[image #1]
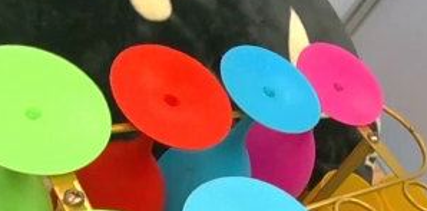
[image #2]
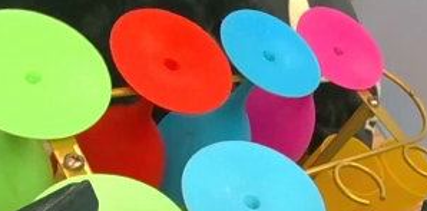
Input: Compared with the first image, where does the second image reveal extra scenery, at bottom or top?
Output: bottom
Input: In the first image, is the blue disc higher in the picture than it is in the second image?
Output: no
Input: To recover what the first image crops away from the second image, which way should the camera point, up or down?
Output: down
